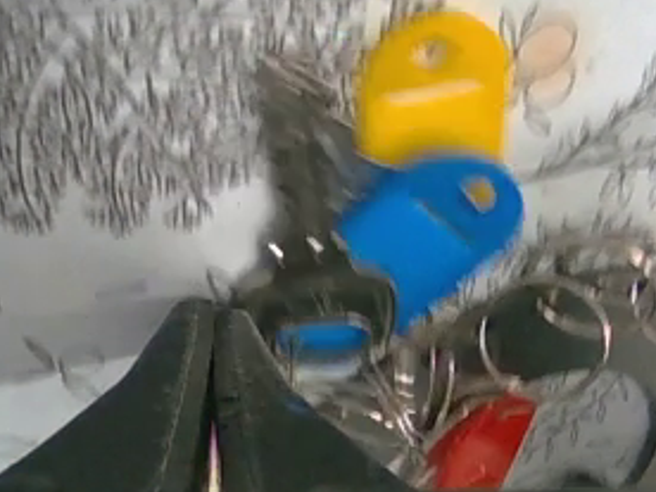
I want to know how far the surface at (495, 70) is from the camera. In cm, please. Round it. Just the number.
14
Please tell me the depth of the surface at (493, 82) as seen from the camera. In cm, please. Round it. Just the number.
14
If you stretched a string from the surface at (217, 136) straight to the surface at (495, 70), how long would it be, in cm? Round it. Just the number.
4
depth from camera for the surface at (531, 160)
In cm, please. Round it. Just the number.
16
